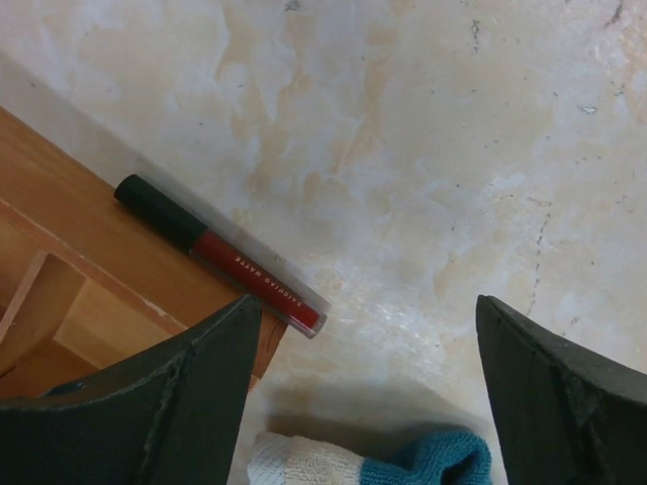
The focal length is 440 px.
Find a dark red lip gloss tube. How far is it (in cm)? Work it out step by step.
Position in the image: (187, 232)
Opposite edges: (119, 184), (320, 327)
Size in pixels = √((320 - 119)² + (327 - 184)²) = 247 px
True size ≈ 10.4 cm
Depth = focal length × true size / size in pixels = 440 × 10.4 / 247 = 18.5 cm
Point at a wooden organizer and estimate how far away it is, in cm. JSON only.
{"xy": [65, 288], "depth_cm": 18.7}
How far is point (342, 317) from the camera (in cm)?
20.4
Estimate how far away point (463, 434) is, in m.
0.206
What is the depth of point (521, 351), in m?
0.101
